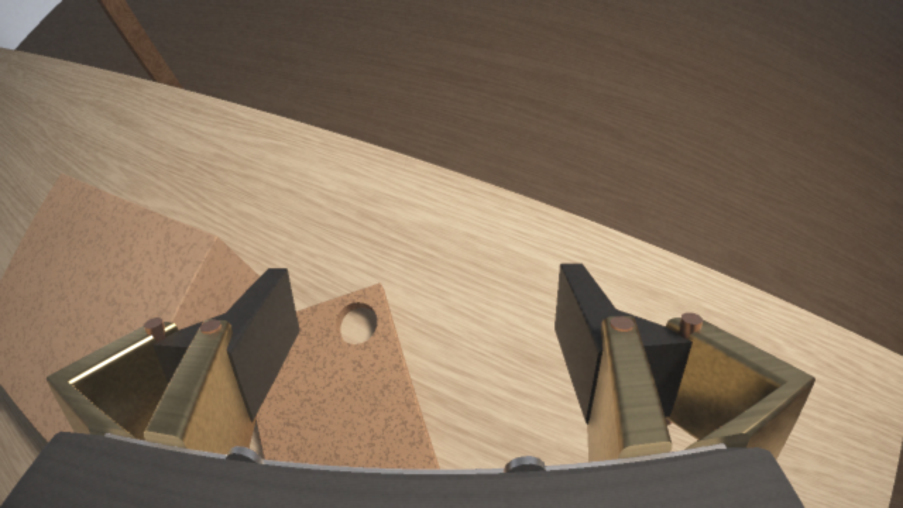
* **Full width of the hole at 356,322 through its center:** 2.4 centimeters
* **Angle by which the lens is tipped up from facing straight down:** 27 deg
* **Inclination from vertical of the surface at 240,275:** 0 deg
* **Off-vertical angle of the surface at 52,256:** 90 deg
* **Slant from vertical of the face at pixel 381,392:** 90 deg
